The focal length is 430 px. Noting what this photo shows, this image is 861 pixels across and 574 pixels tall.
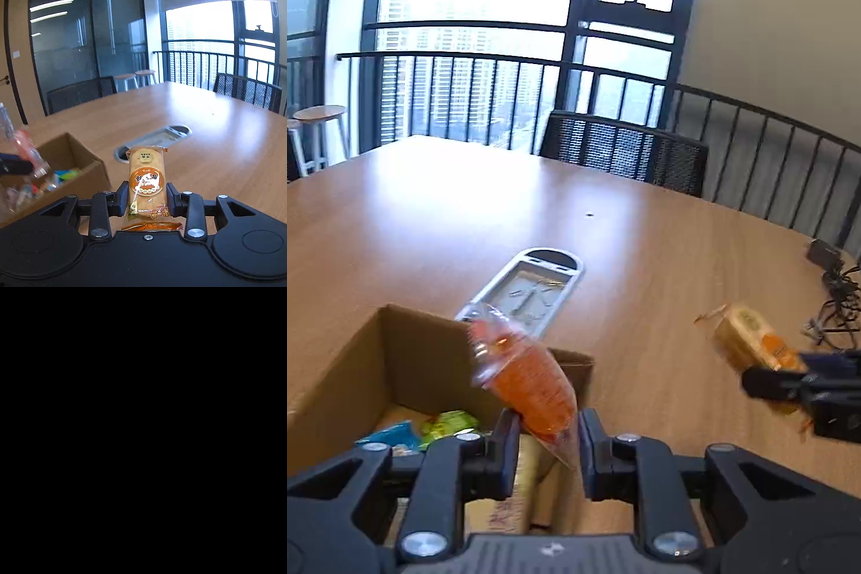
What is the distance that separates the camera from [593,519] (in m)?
0.275

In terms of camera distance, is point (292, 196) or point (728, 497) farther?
point (292, 196)

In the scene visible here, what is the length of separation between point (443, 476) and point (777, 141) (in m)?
1.792

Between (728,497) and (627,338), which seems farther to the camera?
(627,338)

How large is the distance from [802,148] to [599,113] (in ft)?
2.846

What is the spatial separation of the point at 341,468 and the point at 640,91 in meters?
1.818

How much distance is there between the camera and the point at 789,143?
1512mm

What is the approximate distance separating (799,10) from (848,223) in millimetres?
916

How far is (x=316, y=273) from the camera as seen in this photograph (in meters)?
0.473

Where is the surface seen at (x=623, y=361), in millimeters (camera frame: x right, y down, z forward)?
(52, 76, 433)

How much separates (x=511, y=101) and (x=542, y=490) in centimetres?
186.5

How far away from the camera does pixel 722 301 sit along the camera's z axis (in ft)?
1.893

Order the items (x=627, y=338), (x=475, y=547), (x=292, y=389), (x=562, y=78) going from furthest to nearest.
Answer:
1. (x=562, y=78)
2. (x=627, y=338)
3. (x=292, y=389)
4. (x=475, y=547)

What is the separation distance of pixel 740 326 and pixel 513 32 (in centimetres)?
207.3

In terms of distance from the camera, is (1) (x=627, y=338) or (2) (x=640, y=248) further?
(2) (x=640, y=248)

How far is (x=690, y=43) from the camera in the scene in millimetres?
1550

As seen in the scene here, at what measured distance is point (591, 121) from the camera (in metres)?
1.130

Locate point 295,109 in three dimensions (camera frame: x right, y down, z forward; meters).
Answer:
(-1.508, -1.011, 1.855)

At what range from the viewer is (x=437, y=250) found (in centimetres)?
56.7

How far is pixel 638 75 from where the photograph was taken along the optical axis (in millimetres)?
1595

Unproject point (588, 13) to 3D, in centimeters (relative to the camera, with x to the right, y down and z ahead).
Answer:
(8.6, -127.4, 170.9)

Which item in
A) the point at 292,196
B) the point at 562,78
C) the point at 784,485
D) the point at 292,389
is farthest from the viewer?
the point at 562,78

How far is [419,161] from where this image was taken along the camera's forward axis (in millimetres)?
892
